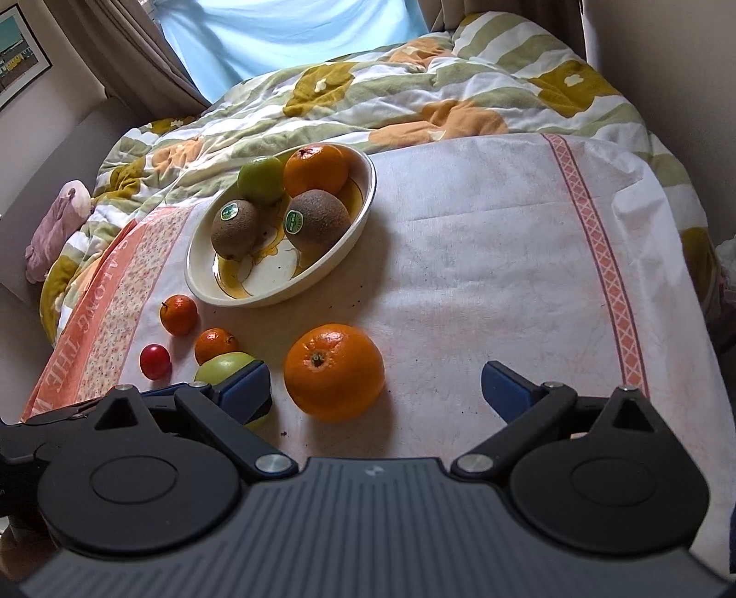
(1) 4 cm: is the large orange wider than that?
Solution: yes
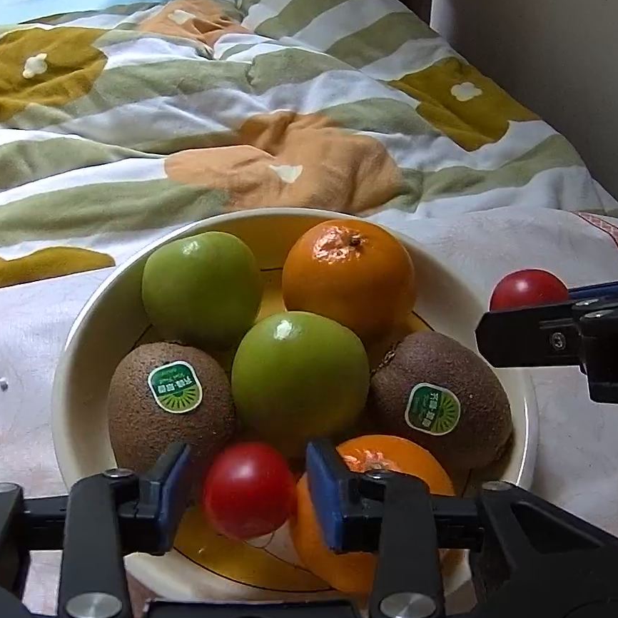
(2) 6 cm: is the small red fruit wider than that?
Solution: no
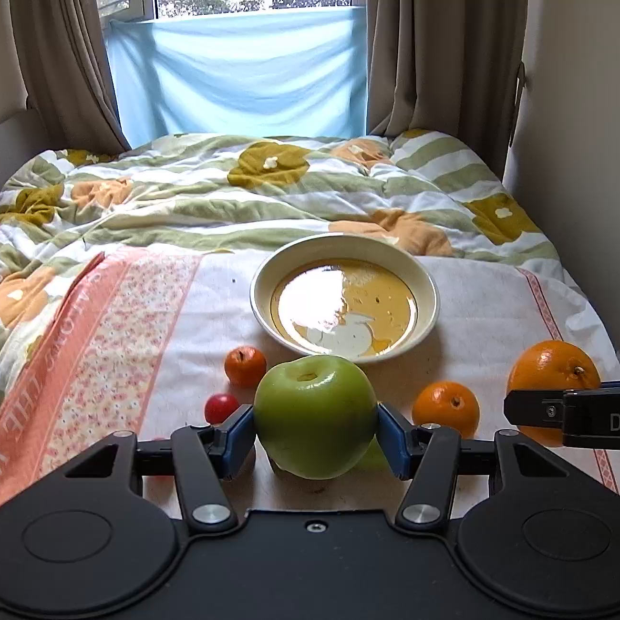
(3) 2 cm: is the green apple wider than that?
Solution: yes
